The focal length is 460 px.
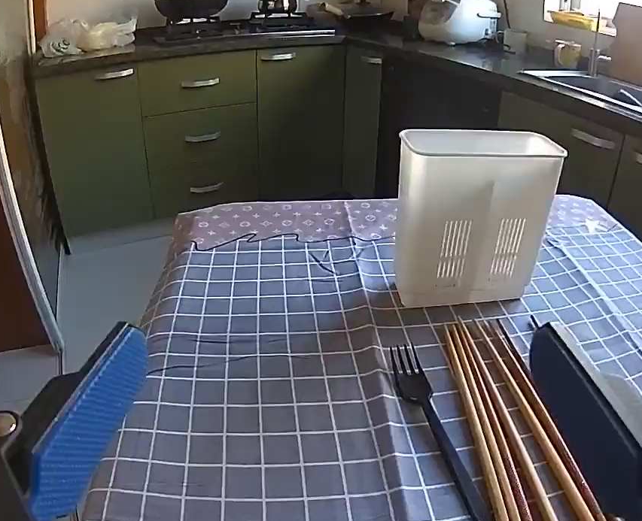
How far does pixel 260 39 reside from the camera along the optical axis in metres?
1.64

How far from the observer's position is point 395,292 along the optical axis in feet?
1.49

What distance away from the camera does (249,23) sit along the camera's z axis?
186.7 cm

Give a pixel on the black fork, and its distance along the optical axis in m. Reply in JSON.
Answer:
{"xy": [436, 428], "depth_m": 0.313}

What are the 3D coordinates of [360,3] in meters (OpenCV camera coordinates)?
(0.181, -1.188, 1.908)

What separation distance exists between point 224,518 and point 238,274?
273mm

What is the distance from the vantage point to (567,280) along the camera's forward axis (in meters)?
0.46

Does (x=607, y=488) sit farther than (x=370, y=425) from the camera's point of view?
No

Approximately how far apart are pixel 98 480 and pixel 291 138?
180.3 cm

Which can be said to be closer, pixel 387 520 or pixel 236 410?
pixel 387 520

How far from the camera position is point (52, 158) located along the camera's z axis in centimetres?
152.1

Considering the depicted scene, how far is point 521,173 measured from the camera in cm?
35.7

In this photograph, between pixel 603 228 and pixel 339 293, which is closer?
pixel 339 293

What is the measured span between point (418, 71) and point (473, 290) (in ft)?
4.00

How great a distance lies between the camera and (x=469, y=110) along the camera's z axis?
1.27 metres

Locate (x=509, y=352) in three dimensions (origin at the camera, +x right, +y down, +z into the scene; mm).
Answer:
(161, 84, 374)

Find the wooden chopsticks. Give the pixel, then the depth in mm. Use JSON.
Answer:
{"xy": [514, 452], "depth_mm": 291}

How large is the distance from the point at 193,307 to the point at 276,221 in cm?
18.4

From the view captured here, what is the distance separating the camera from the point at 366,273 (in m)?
0.48
